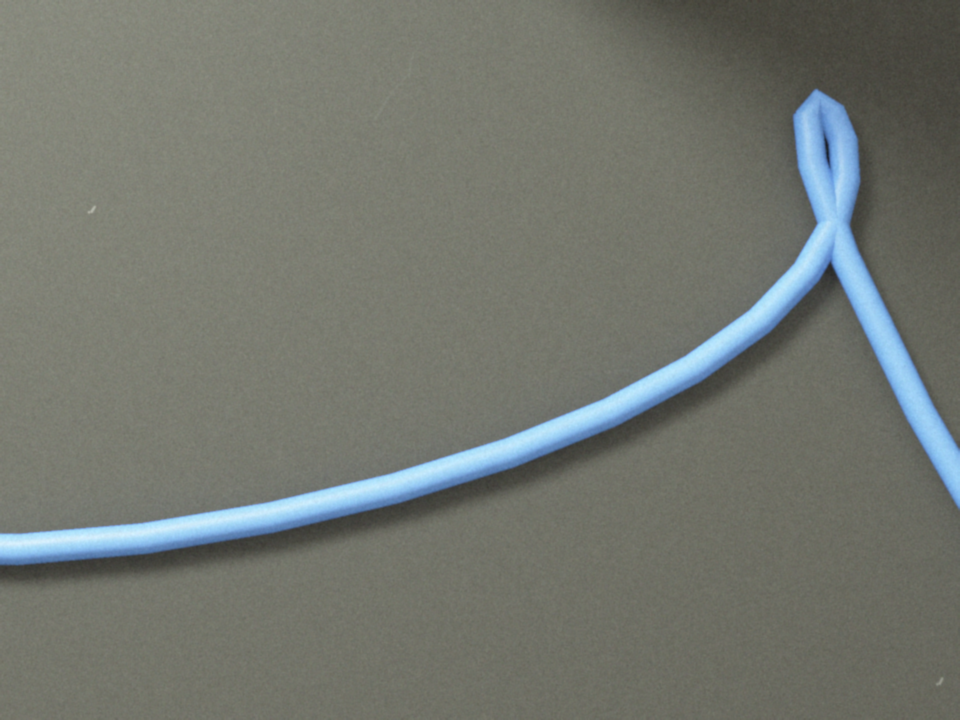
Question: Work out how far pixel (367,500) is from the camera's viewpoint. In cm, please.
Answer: 32.2 centimeters

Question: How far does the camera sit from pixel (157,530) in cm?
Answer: 31.8 centimeters

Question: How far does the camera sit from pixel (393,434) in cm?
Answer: 33.0 centimeters

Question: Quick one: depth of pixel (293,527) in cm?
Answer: 32.2 centimeters

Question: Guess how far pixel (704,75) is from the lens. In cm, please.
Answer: 34.9 centimeters

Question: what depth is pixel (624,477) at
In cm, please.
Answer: 33.2 centimeters

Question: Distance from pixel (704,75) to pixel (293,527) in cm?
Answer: 11.9 centimeters

